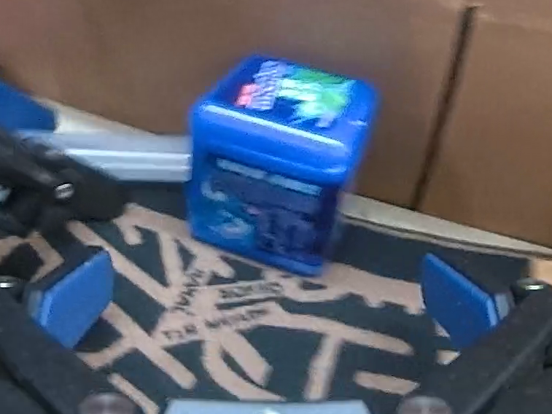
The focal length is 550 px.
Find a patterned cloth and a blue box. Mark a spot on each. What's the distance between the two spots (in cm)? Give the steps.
Patterned cloth: pixel (350, 341), depth ~ 15.7 cm
Blue box: pixel (281, 133), depth ~ 16.3 cm
Difference across the image ~ 6.7 cm
Depth difference = 16.3 - 15.7 = 0.6 cm
Straight-line distance = sqrt(difference across the image**2 + depth difference**2) = sqrt(6.7**2 + 0.6**2) = 6.7 cm
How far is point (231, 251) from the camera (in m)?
0.182
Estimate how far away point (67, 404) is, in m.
0.060
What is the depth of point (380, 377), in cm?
14.6
